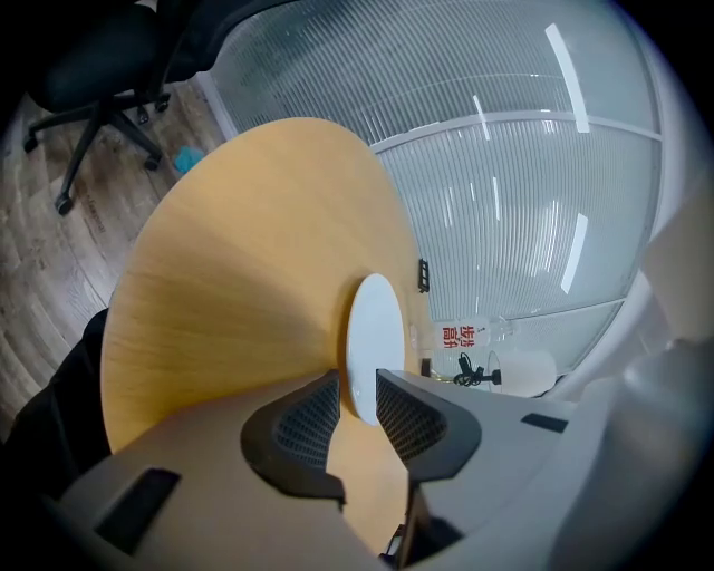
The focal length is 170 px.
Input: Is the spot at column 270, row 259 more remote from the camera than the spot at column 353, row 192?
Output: No
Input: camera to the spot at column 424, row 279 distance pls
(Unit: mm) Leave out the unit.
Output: 605
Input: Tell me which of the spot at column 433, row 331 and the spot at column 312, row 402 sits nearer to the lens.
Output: spot at column 312, row 402
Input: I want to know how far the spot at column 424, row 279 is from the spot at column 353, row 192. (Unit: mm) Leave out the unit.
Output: 498
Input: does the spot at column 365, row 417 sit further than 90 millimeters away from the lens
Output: Yes
